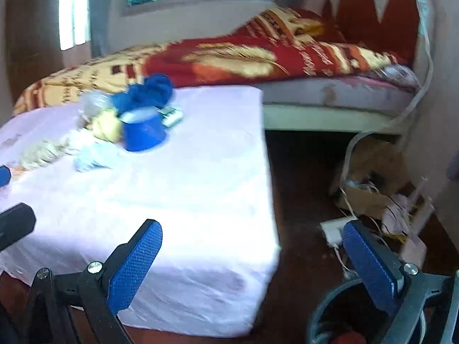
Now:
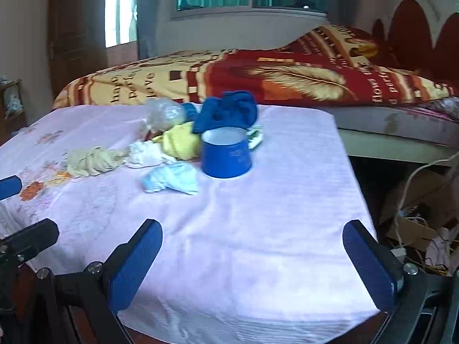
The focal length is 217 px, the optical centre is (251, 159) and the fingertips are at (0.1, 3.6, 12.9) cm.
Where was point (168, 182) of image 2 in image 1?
[94, 159]
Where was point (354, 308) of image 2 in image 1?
[238, 258]
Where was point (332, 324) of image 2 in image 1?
[224, 278]
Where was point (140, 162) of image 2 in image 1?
[77, 148]
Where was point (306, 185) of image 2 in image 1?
[210, 151]
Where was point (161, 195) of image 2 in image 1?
[90, 172]
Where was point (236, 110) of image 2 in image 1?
[155, 92]
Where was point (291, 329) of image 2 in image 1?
[190, 282]
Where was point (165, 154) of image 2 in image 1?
[96, 138]
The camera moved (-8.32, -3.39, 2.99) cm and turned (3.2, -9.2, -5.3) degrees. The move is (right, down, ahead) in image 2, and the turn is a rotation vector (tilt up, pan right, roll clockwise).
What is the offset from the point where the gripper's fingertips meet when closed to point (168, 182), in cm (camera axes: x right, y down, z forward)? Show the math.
Same point in image 1: (94, 159)
Lens distortion: too large to triangulate
Depth by eye ~ 26.9 cm
Right of the camera ~ -10.9 cm
Down from the camera ~ 3.1 cm
Offset = (right, down, depth) - fingertips = (-10.9, 3.1, 26.9) - (0.1, 3.6, 12.9) = (-11.0, -0.5, 14.0) cm
Between the fingers? no
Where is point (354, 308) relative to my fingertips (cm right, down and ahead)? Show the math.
Same point in image 1: (238, 258)
Lens distortion: too large to triangulate
Depth by eye ~ 14.3 cm
Right of the camera ~ 9.1 cm
Down from the camera ~ 13.3 cm
Offset = (right, down, depth) - fingertips = (9.1, 13.3, 14.3) - (0.1, 3.6, 12.9) = (9.0, 9.7, 1.4) cm
Between the fingers? no
